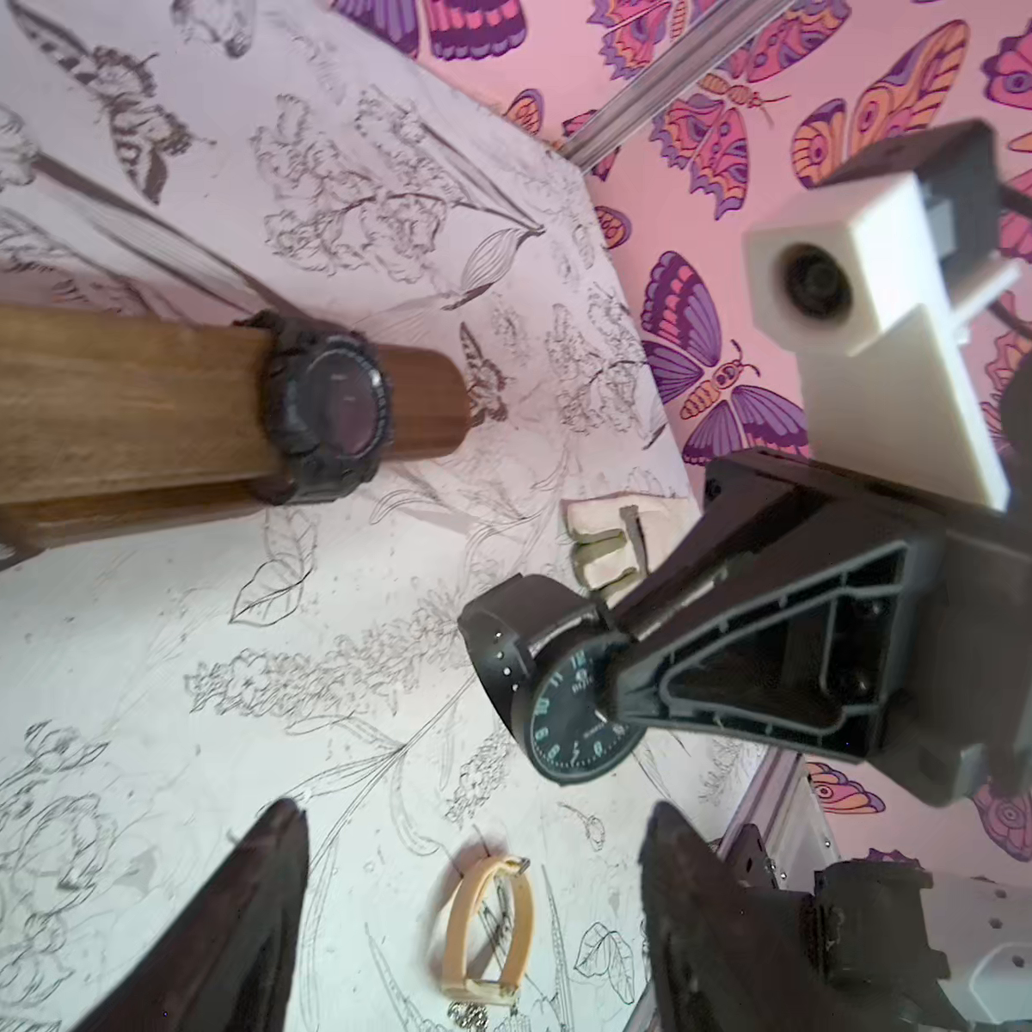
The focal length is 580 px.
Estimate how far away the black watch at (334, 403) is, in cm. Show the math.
True size ≈ 4.6 cm
Endpoints: (263, 407), (389, 401)
Size in the image = √((389 - 263)² + (407 - 401)²) = 126 px
Depth = focal length · true size / size in the image = 580 · 4.6 / 126 = 21.2 cm
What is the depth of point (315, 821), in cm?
25.5
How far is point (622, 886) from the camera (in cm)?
39.4
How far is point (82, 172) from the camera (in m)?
0.26
